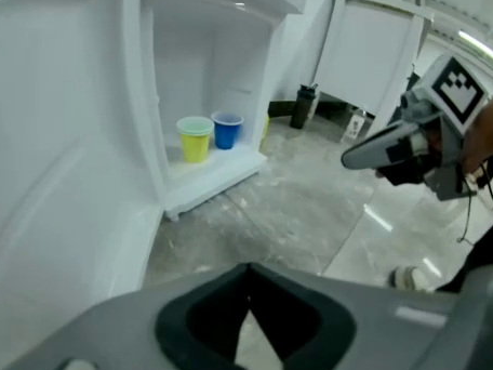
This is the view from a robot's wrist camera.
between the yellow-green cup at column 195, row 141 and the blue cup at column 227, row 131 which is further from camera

The blue cup.

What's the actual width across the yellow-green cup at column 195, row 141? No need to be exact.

59 mm.

